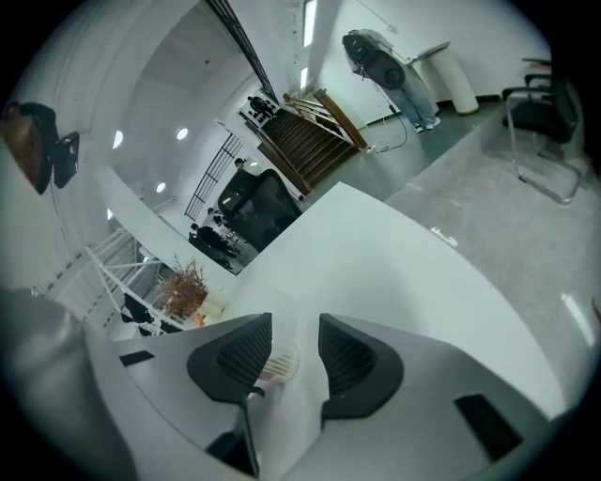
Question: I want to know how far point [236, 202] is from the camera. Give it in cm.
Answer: 88 centimeters

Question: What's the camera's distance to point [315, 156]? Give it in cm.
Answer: 263 centimeters

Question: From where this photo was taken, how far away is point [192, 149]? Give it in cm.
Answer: 457 centimeters

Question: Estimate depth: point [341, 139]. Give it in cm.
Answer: 234 centimeters

